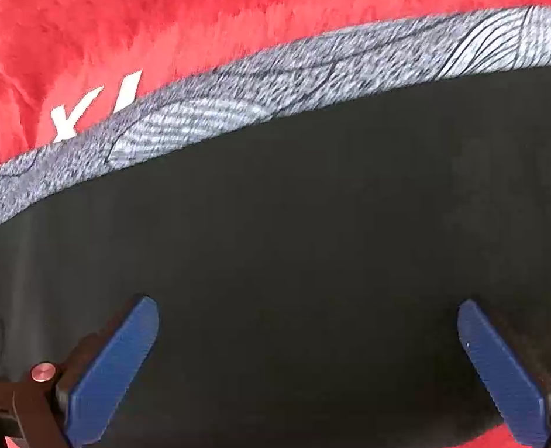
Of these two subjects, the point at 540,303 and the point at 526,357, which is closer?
the point at 526,357

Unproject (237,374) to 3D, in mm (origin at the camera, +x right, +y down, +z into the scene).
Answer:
(-14, 55, 124)

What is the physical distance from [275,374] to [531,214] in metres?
0.11

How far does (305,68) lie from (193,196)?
0.237ft

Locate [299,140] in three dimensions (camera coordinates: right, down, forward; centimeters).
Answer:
(0.9, -3.3, 13.9)

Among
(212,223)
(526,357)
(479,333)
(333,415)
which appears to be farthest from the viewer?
(212,223)

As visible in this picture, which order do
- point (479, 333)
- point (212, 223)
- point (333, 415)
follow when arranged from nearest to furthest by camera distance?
point (479, 333)
point (333, 415)
point (212, 223)

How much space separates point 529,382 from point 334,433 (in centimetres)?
7.2

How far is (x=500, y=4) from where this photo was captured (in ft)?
0.40

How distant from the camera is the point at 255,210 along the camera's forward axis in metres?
0.14

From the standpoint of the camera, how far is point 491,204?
114 millimetres

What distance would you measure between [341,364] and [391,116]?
0.311 ft

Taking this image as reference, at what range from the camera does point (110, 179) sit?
0.534ft

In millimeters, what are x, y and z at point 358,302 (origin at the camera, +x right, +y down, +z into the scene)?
(28, 27, 119)

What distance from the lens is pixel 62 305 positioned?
0.15 meters

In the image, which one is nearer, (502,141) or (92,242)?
(502,141)

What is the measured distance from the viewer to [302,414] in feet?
0.38

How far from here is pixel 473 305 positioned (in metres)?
0.10

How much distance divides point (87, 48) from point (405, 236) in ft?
0.59

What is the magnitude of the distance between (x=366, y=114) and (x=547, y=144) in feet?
0.26

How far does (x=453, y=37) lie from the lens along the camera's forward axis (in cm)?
12.9

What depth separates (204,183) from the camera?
147 millimetres
